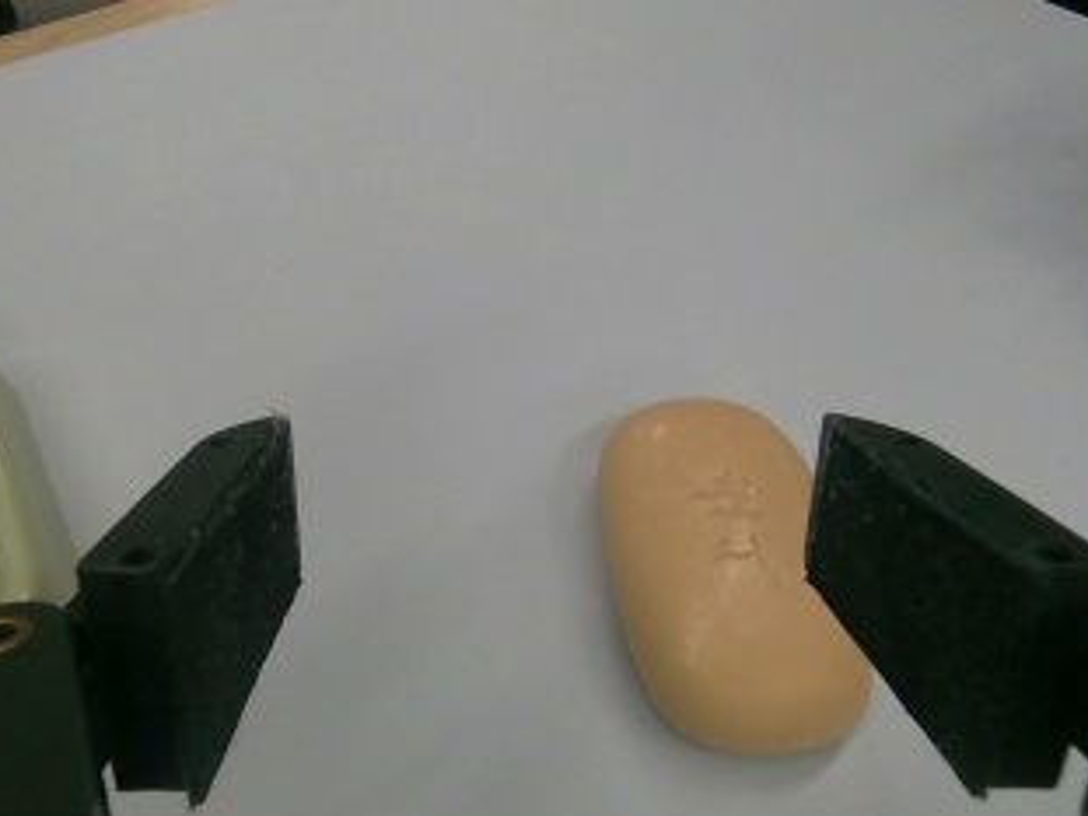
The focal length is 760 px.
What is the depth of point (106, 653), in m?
0.066
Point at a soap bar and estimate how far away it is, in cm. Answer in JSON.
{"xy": [750, 663], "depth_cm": 16.1}
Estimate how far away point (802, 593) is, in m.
0.167
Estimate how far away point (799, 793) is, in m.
0.166
